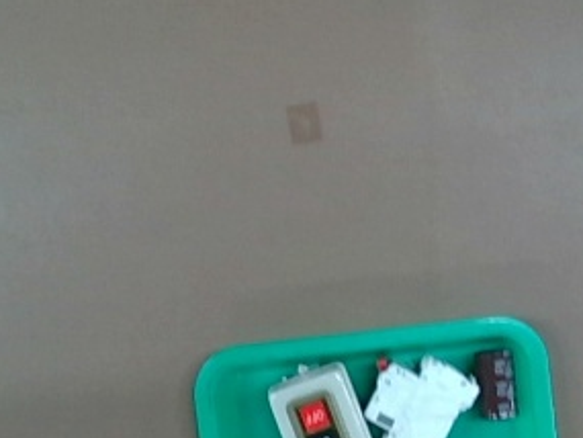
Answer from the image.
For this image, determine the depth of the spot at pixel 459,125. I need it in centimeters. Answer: 59.9 cm.
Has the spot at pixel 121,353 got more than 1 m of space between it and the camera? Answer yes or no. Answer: No.
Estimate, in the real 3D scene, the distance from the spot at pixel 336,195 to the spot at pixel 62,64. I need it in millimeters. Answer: 229 mm.
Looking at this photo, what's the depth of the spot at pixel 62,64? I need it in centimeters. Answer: 62.6 cm.
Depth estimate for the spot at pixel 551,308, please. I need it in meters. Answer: 0.589 m.
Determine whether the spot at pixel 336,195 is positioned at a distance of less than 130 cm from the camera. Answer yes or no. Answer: Yes.
